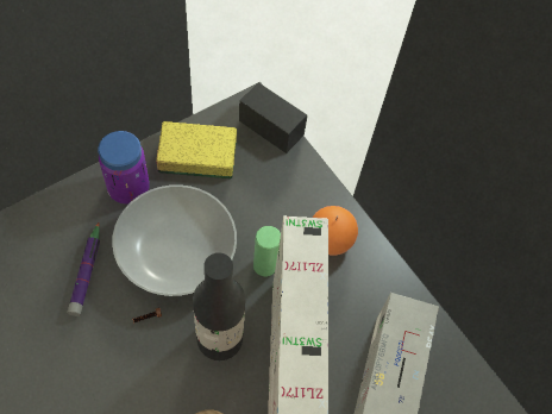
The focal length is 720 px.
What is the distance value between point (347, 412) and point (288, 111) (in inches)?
16.99

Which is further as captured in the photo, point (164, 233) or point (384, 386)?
point (164, 233)

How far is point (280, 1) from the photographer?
7.299 ft

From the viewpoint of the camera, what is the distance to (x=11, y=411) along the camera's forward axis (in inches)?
34.27

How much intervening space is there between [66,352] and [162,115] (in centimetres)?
71.0

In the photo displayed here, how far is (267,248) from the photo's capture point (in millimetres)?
901

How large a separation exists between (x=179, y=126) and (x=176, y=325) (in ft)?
0.967

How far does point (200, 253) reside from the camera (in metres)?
0.984

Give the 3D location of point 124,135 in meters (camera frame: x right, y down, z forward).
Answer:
(-0.200, -0.095, 0.951)

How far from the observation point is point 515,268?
1.378 m

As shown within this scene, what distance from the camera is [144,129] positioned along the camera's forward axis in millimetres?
1510

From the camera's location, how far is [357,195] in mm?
1824

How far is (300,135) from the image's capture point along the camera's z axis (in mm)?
1078

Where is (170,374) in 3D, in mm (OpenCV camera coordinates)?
(-134, 212, 905)

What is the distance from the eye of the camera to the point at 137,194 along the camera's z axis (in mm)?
999

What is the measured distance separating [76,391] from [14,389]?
7.6cm

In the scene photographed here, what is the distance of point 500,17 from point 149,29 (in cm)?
59.2

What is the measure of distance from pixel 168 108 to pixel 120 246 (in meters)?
0.605

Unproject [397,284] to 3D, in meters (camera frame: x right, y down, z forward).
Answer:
(0.167, 0.107, 0.985)
